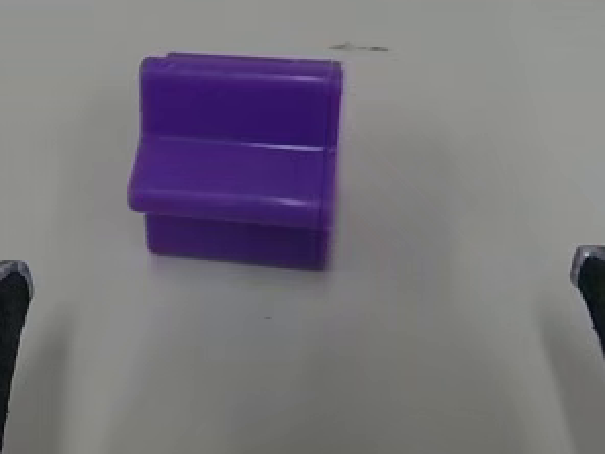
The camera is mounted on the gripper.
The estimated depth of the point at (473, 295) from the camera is 12.9cm.
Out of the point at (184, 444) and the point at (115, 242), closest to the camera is the point at (184, 444).
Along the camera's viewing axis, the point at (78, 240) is 13.0cm out.
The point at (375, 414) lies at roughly 11.5cm from the camera.
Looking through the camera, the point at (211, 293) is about 12.7cm away.
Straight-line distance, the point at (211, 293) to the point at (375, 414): 3.2cm.
